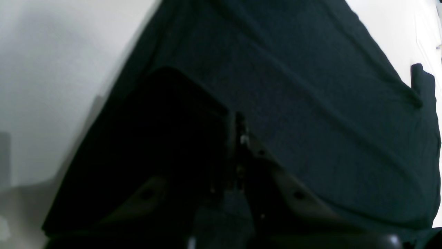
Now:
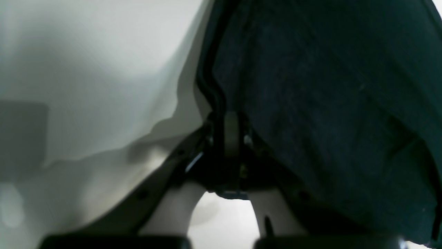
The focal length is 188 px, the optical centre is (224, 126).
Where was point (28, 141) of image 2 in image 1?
out of view
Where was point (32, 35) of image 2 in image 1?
out of view
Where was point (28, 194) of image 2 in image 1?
out of view
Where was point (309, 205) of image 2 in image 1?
on the gripper
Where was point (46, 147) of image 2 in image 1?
out of view
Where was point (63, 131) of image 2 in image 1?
out of view
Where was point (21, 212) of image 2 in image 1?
out of view
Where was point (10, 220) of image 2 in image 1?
out of view
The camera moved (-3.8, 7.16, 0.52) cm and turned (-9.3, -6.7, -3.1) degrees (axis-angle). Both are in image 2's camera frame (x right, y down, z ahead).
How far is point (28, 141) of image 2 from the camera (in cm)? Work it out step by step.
Match in image 1: out of view, so can't triangulate
Estimated depth ~ 9.0 cm
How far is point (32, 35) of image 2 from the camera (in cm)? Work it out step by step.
Match in image 1: out of view, so can't triangulate
Estimated depth ~ 8.6 cm
